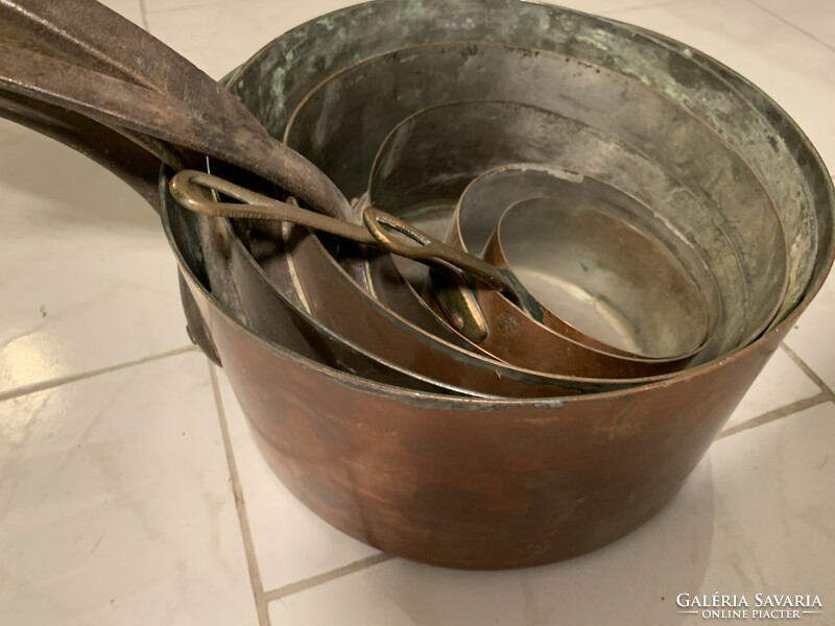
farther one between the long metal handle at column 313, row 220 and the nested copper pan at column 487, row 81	nested copper pan
